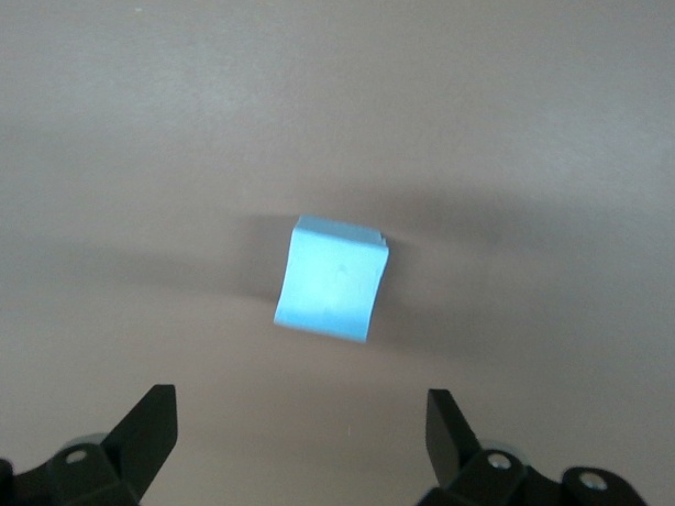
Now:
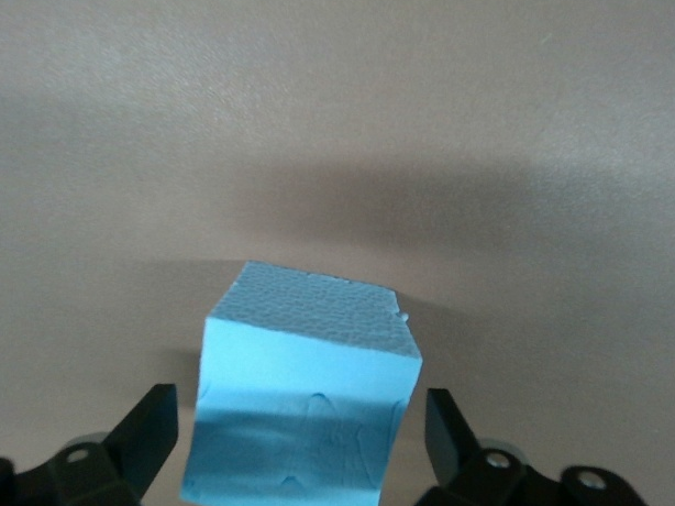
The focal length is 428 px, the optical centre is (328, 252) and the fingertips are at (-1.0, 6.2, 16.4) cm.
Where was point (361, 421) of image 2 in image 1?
[361, 280]
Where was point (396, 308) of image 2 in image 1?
[379, 235]
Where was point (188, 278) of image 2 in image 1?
[275, 225]
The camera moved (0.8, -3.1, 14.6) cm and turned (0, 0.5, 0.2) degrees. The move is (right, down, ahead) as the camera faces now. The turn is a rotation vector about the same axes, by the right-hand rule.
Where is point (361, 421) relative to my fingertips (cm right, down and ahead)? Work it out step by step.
Same point in image 1: (361, 280)
Lens distortion: small
Corrected for the turn = (361, 280) rotated by (0, -0.5, -0.2) degrees = (357, 280)
Parallax in y = 280 - 421 = -141 px
Pixels from centre = 280 - 252 = 28 px
Depth = (focal length * move down - pixels from centre * move ahead) / parallax = (428 * (-3.1) - 28 * 14.6) / (-141) = (-1326.8 - 408.8) / (-141) = -1735.6 / (-141) = 12.3 cm
Right of the camera = (x - centre x) * depth / focal length = (361 - 328) * 12.3 / 428 = 0.9 cm
Down from the camera = (y - centre y) * depth / focal length = (421 - 252) * 12.3 / 428 = 4.9 cm
From the fingertips = (right, down, depth) - fingertips = (0.9, 4.9, 12.3) - (-1.0, 6.2, 16.4) = (1.9, -1.3, -4.1) cm
Would closing now pinch that exact spot? maybe
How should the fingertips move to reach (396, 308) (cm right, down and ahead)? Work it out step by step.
Same point in image 1: (379, 235)
Lens distortion: small
Corrected for the turn = (379, 235) rotated by (0, -0.5, -0.2) degrees = (375, 235)
Parallax in y = 235 - 308 = -73 px
Pixels from centre = 235 - 252 = -17 px
Depth = (focal length * move down - pixels from centre * move ahead) / parallax = (428 * (-3.1) - (-17) * 14.6) / (-73) = (-1326.8 - (-248.2)) / (-73) = -1078.6 / (-73) = 14.8 cm
Right of the camera = (x - centre x) * depth / focal length = (396 - 328) * 14.8 / 428 = 2.4 cm
Down from the camera = (y - centre y) * depth / focal length = (308 - 252) * 14.8 / 428 = 1.9 cm
From the fingertips = (right, down, depth) - fingertips = (2.4, 1.9, 14.8) - (-1.0, 6.2, 16.4) = (3.4, -4.3, -1.6) cm
Would closing now pinch that exact spot? no
